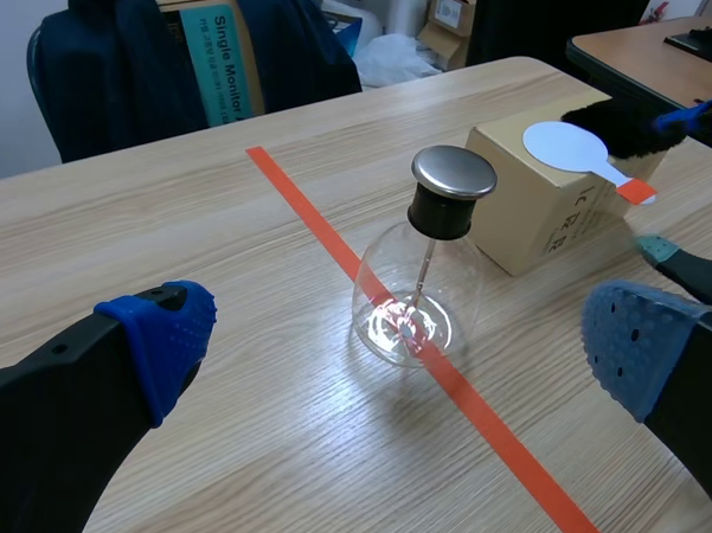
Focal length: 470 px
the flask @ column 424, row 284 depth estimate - 306mm
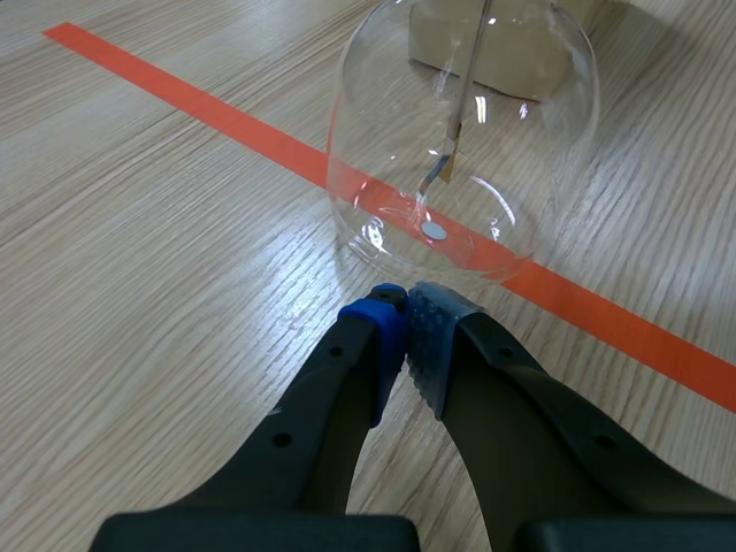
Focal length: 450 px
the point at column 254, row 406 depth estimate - 156mm
